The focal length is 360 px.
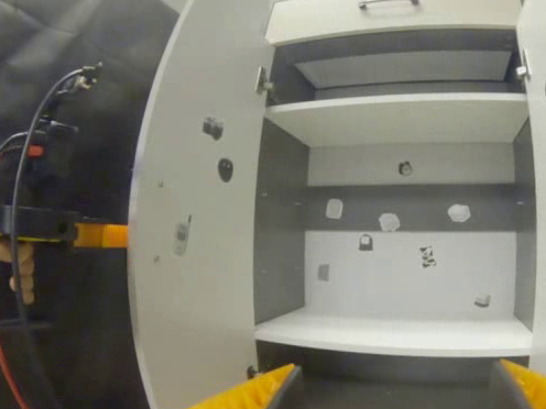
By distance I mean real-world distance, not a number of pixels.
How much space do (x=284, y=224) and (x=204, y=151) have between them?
12.95 inches

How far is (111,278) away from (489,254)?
3.047 ft

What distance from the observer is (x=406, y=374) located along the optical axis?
720mm

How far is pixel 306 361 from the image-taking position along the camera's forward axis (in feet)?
2.75

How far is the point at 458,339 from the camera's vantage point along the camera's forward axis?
479 millimetres

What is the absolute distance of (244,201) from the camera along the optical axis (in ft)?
1.95

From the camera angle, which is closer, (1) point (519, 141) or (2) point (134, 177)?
(2) point (134, 177)

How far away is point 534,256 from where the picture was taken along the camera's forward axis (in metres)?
0.45

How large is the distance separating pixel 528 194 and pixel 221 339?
0.59 metres

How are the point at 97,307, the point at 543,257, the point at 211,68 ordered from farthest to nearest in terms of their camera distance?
the point at 97,307
the point at 211,68
the point at 543,257

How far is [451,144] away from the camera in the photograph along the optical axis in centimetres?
73.5

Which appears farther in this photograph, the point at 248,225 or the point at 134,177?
the point at 248,225

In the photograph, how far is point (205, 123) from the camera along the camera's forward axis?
0.49m

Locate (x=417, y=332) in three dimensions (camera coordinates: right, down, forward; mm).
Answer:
(249, 266, 555)

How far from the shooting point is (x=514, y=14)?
1.394ft

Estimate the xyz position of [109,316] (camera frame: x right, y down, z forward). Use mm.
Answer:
(-447, 301, 803)

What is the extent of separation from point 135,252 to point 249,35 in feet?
1.48

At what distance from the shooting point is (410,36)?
0.55 metres

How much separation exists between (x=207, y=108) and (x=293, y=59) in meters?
0.32

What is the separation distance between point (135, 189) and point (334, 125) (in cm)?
45.1

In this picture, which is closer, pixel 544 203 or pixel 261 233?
pixel 544 203

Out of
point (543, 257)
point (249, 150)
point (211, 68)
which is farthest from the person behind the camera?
point (249, 150)

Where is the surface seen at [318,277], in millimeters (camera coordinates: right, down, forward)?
(109, 206, 852)
